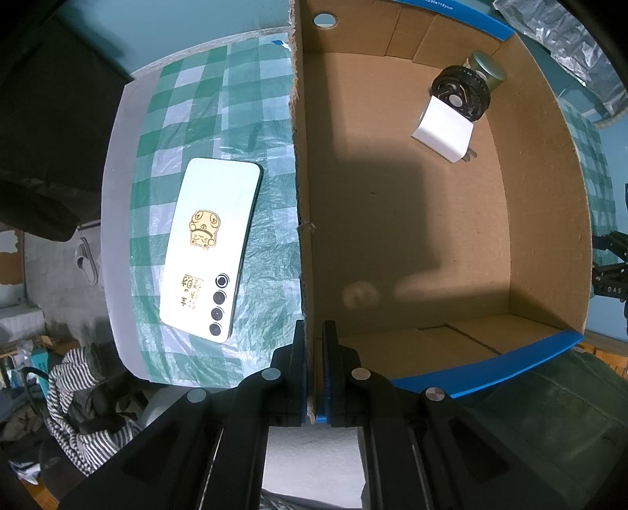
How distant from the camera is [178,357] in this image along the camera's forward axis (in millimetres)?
200

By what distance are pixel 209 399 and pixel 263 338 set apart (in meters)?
0.135

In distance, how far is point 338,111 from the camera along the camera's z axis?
19.1 cm

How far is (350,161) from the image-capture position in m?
0.193

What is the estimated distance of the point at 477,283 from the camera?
0.198m

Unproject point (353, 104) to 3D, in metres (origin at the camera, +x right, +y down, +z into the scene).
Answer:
(0.040, -0.152, 0.191)

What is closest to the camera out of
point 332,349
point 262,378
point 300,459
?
point 262,378

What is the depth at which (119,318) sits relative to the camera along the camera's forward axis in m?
0.198

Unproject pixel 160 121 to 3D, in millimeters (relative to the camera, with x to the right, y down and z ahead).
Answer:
(-167, -157, 191)

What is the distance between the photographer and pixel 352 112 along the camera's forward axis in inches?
7.52

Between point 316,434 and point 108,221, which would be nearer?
point 108,221

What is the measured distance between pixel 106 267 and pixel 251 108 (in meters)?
0.231

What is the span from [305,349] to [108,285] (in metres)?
0.246

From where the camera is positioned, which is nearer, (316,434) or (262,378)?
(262,378)

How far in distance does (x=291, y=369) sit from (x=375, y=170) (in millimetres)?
174

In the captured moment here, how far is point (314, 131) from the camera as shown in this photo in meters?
0.192

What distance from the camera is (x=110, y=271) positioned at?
0.196m

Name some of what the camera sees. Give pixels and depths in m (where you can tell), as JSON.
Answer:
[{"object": "small jar", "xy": [485, 69]}, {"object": "green checked cloth", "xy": [196, 118], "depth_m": 0.192}, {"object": "cardboard box", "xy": [302, 196]}, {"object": "white plug adapter", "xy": [446, 130], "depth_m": 0.166}, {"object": "white phone", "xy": [212, 247], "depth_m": 0.193}]
